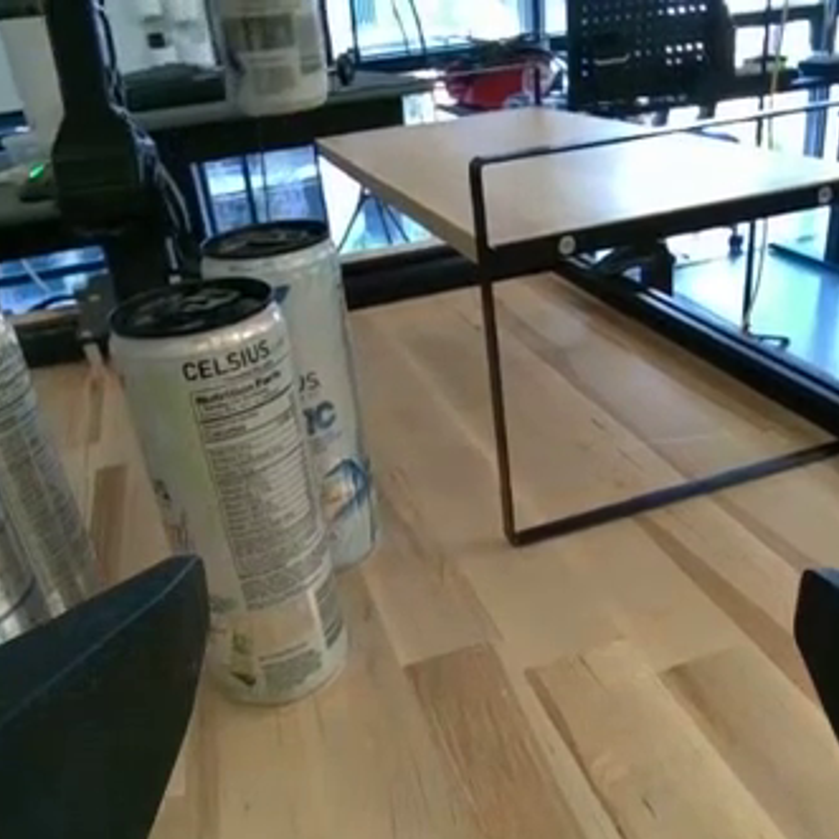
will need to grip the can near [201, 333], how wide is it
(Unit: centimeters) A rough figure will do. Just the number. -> 5
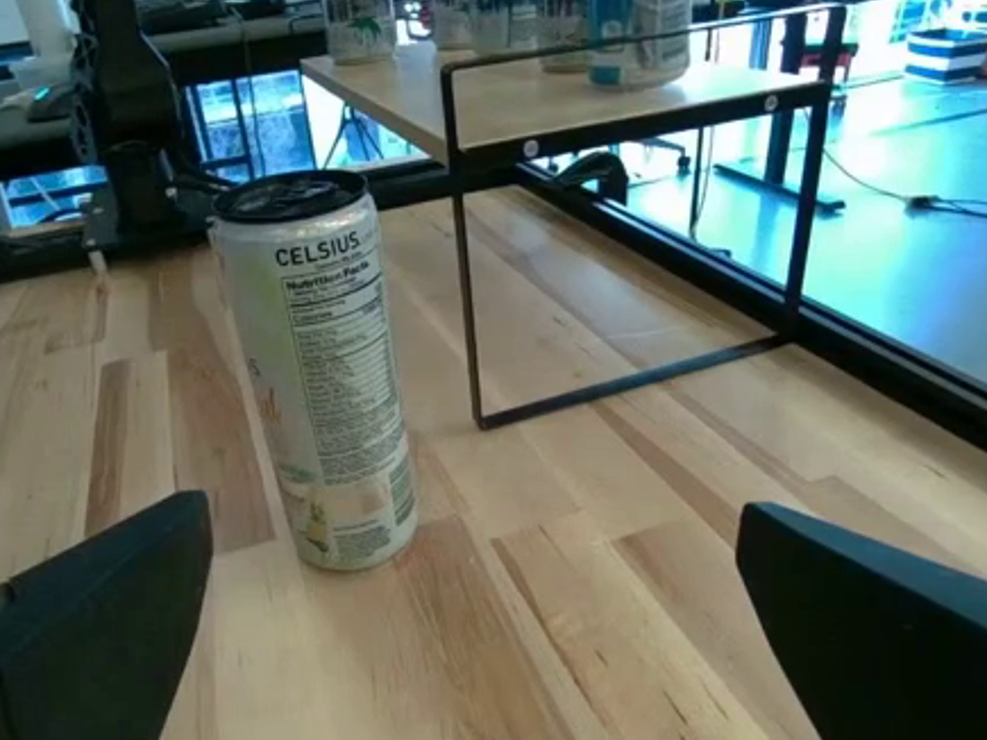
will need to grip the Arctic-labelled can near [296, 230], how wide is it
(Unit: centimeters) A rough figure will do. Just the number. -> 5
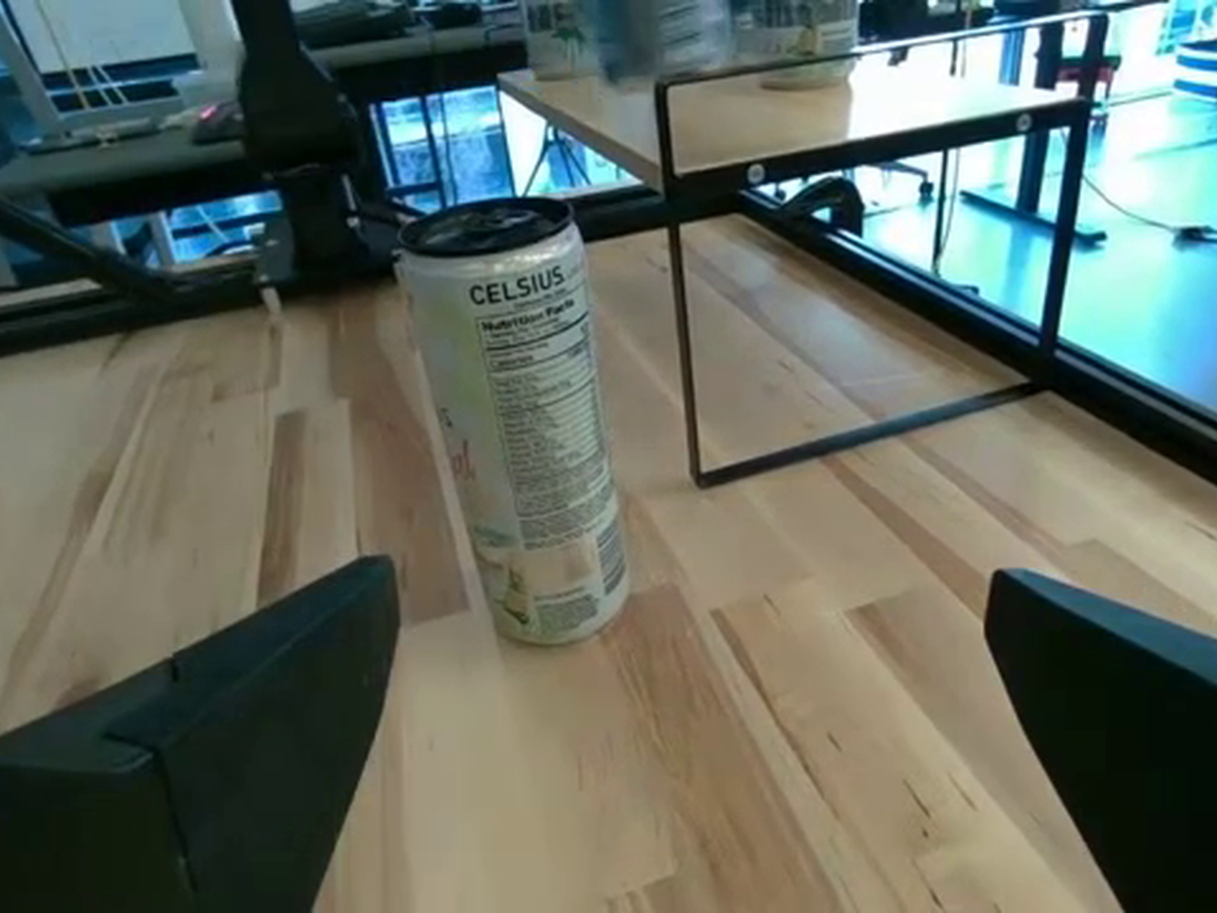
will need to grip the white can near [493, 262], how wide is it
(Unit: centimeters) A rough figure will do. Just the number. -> 5
